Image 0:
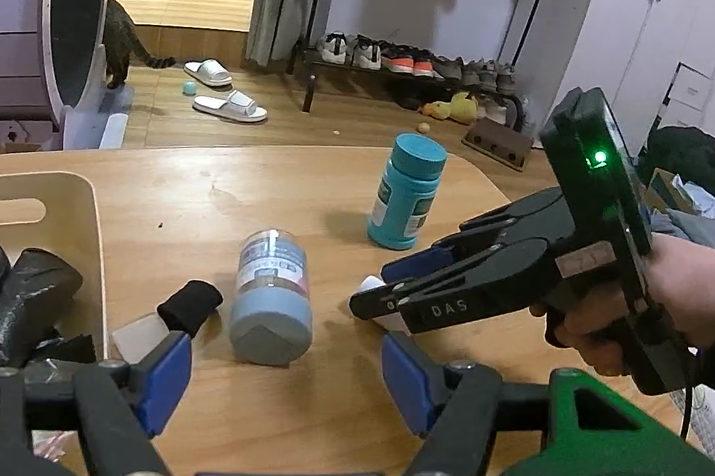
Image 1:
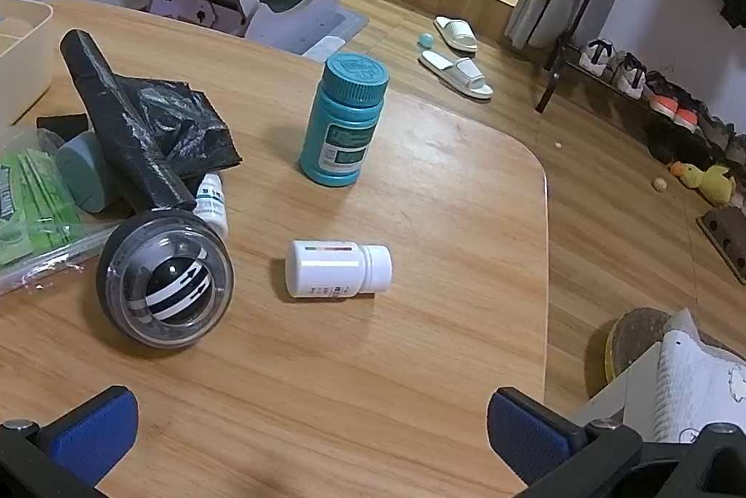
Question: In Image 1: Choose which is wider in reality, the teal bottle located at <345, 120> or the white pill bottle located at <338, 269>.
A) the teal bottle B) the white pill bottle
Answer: A) the teal bottle

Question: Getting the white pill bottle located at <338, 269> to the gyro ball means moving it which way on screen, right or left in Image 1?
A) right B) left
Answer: B) left

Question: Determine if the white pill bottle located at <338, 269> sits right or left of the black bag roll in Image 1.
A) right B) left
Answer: A) right

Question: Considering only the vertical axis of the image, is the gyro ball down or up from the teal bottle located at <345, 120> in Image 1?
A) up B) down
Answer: B) down

